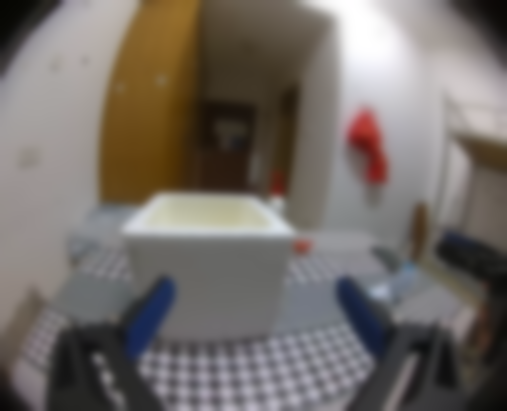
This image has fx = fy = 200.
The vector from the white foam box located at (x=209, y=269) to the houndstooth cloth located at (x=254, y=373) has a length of fifteen centimetres.
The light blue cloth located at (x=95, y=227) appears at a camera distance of ninety-five centimetres.
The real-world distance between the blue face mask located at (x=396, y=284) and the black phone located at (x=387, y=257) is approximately twenty centimetres.
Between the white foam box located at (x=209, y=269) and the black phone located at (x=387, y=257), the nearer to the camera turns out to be the white foam box.
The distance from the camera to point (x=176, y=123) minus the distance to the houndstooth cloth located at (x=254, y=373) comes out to one hundred twenty-nine centimetres.
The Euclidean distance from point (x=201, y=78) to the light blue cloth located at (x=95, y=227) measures two hundred fifty-nine centimetres.
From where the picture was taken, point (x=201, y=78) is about two hundred twenty-nine centimetres away.
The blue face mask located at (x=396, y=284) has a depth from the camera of thirty-two centimetres.
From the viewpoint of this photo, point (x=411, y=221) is one hundred seventy-nine centimetres away.
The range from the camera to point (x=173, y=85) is one hundred twelve centimetres.
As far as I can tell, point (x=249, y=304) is twenty-one centimetres from the camera.
